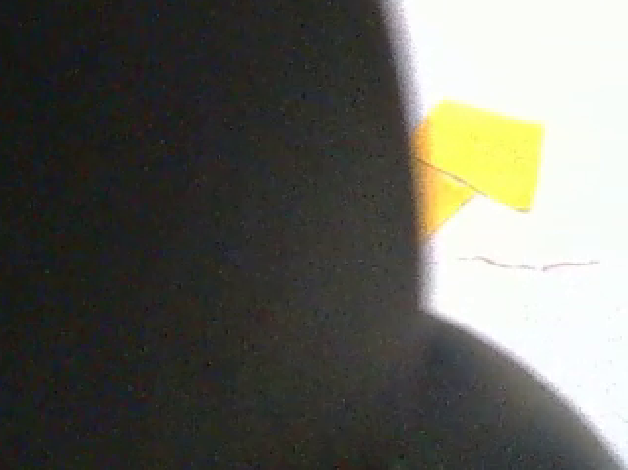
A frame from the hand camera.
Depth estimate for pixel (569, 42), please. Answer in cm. Roughly 40.1 cm.
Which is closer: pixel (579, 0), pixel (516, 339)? Pixel (516, 339) is nearer the lens.
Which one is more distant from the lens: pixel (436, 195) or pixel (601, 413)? Pixel (436, 195).
